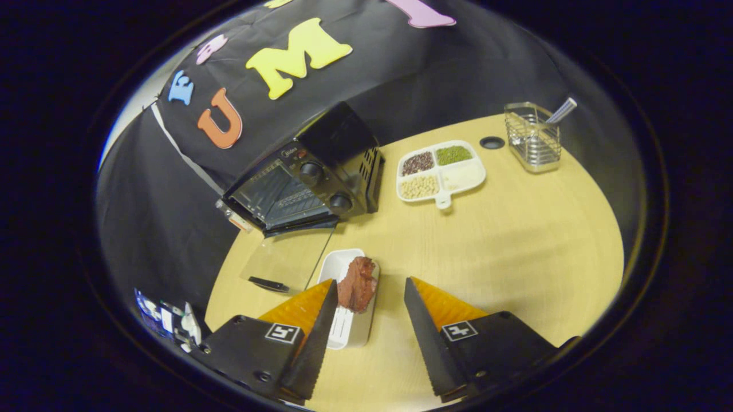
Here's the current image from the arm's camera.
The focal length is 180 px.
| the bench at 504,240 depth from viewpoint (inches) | 7 |
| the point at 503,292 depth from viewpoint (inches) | 6 |
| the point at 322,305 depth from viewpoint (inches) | 4 |
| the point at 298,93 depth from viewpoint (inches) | 18 |
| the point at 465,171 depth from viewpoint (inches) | 11 |
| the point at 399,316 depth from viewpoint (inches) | 7 |
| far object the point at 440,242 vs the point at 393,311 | point at 440,242 |
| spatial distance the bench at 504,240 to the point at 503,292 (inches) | 3 |
